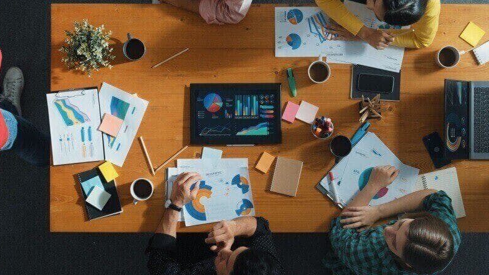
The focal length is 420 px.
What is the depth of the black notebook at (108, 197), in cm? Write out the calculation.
Opposite edges: (93, 167), (105, 217)
Real size across the line of sight ~ 20.1 cm
Size in pixels = sqrt((105 - 93)**2 + (217 - 167)**2) = 51 px
Depth = focal length * real size / size in pixels = 420 * 20.1 / 51 = 165.5 cm
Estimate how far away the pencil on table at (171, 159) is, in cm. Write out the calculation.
Opposite edges: (155, 171), (188, 145)
Real size across the line of sight ~ 17.0 cm
Size in pixels = sqrt((188 - 155)**2 + (171 - 145)**2) = 42 px
Depth = focal length * real size / size in pixels = 420 * 17.0 / 42 = 170.0 cm
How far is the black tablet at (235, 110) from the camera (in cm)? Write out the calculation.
Opposite edges: (189, 114), (281, 114)
Real size across the line of sight ~ 37.2 cm
Size in pixels = 281 - 189 = 92 px
Depth = focal length * real size / size in pixels = 420 * 37.2 / 92 = 169.8 cm
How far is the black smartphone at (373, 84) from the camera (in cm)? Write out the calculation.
Opposite edges: (356, 82), (394, 85)
Real size across the line of sight ~ 15.7 cm
Size in pixels = sqrt((394 - 356)**2 + (85 - 82)**2) = 38 px
Depth = focal length * real size / size in pixels = 420 * 15.7 / 38 = 173.5 cm
